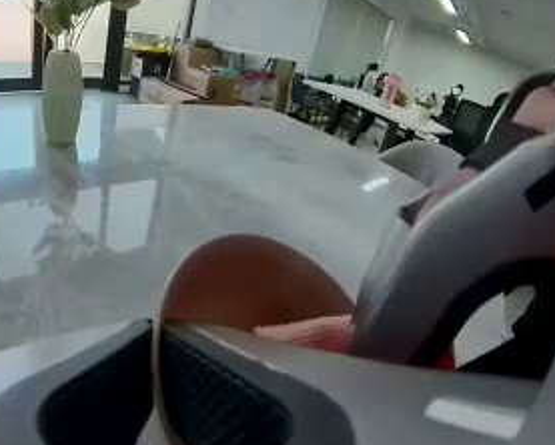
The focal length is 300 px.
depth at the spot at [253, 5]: 337.6 centimeters
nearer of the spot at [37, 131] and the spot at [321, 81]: The spot at [37, 131]
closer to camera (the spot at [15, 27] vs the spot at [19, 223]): The spot at [19, 223]
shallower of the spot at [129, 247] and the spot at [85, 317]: The spot at [85, 317]
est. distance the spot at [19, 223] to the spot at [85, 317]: 11.7 centimeters
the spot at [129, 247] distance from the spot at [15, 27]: 315.5 centimeters
